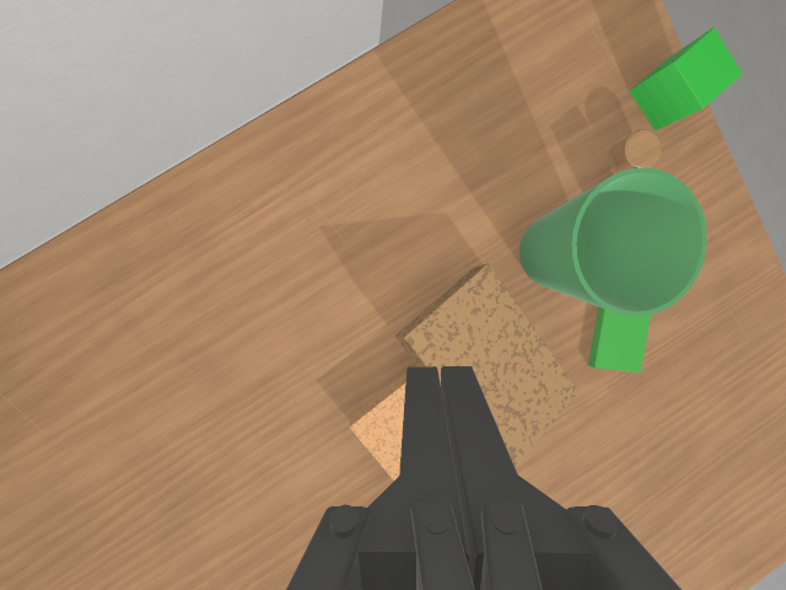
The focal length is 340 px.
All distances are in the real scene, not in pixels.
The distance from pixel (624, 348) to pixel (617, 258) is 3.4 inches.
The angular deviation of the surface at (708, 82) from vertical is 90°.
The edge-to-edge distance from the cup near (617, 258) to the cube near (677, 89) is 3.8 inches.
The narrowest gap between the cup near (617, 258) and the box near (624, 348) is 1.1 inches.
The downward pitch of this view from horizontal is 82°.
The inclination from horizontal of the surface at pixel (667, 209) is 81°.
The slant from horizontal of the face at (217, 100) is 90°.
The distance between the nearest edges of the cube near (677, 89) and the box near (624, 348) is 5.7 inches.
